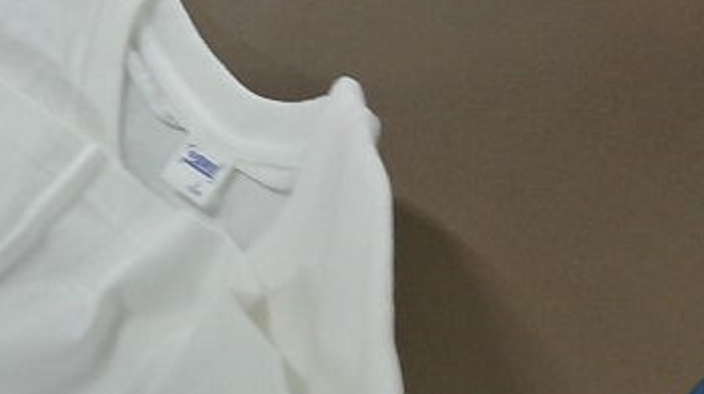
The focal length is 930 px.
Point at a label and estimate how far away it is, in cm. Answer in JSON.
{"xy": [196, 169], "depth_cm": 39.1}
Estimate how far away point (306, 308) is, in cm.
34.9
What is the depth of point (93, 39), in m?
0.413
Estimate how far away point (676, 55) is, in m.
0.373
